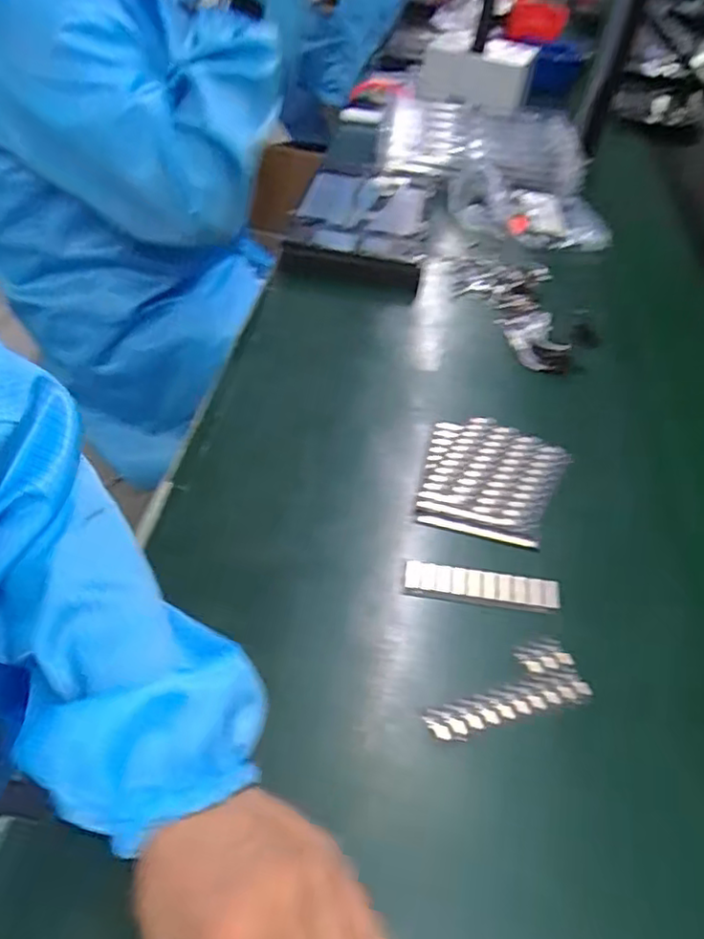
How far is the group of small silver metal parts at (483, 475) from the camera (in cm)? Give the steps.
Edges: (424, 462), (554, 493)
True span ≈ 10.4 cm
Span in the image = √((554 - 424)² + (493 - 462)²) = 134 px
Focal length ≈ 650 px
Distance = focal length × true span / span in the image = 650 × 10.4 / 134 = 50.4 cm
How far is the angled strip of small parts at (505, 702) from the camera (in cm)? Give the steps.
Edges: (422, 717), (577, 668)
True span ≈ 9.6 cm
Span in the image = √((577 - 422)² + (717 - 668)²) = 163 px
Distance = focal length × true span / span in the image = 650 × 9.6 / 163 = 38.3 cm
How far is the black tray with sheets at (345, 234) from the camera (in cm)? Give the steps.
Edges: (287, 228), (426, 254)
True span ≈ 17.2 cm
Span in the image = √((426 - 287)² + (254 - 228)²) = 141 px
Distance = focal length × true span / span in the image = 650 × 17.2 / 141 = 79.3 cm
